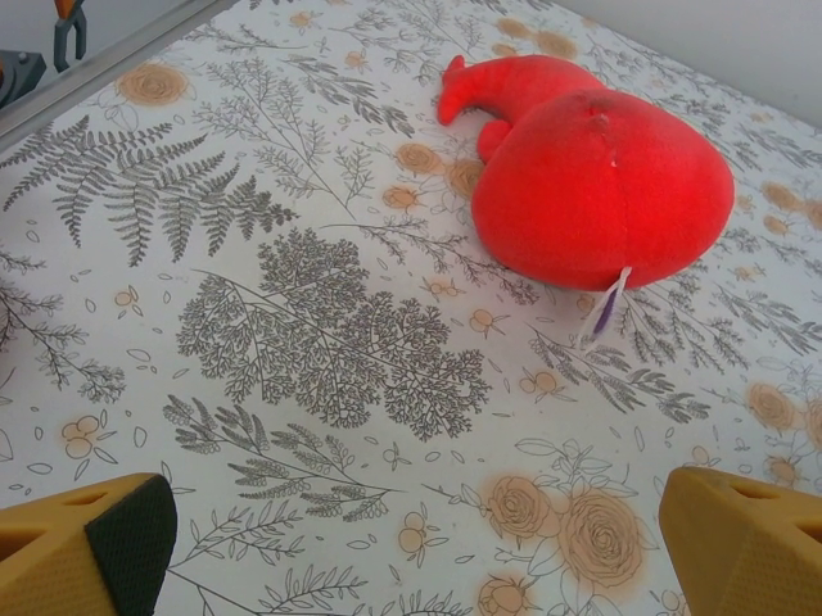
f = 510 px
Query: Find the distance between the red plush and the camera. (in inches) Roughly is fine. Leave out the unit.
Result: 9
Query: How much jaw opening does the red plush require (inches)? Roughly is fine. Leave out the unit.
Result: 4
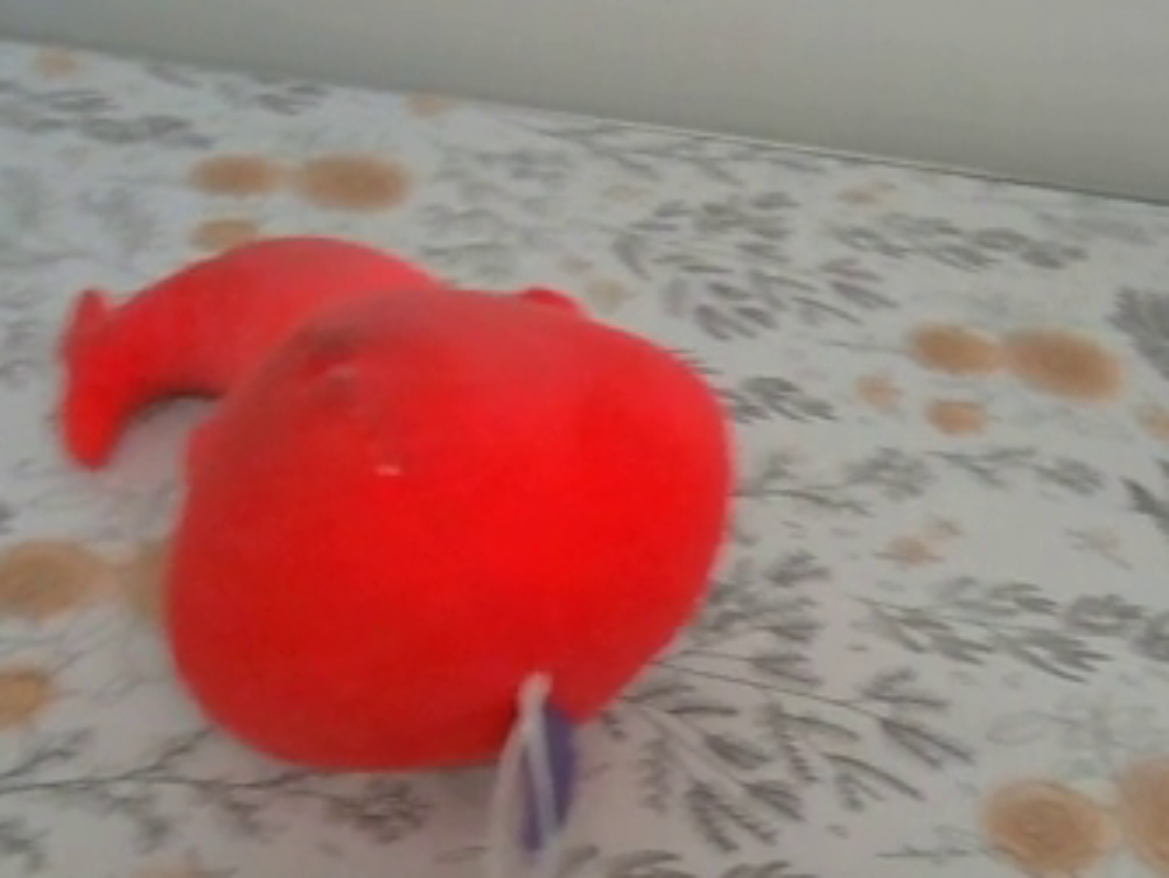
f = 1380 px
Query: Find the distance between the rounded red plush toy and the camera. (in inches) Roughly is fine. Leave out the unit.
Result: 10
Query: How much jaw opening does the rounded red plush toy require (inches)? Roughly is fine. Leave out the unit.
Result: 4
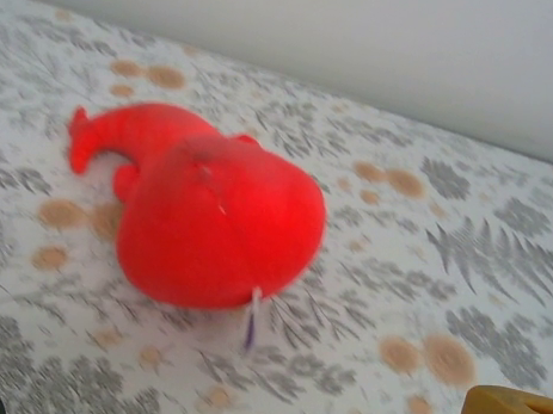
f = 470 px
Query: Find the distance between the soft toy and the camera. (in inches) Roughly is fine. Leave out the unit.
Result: 10
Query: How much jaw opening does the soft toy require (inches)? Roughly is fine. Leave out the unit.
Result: 4
